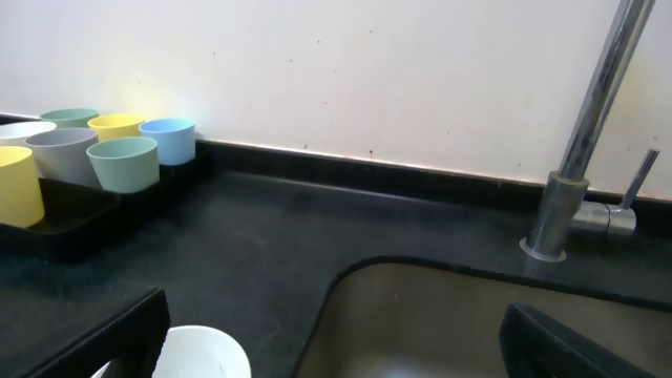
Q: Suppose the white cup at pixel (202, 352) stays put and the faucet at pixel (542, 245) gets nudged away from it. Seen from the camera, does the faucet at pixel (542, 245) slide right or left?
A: right
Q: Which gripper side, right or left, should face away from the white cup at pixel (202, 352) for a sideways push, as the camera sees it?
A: right
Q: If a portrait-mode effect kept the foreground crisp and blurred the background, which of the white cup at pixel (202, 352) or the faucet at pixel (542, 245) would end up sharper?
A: the white cup
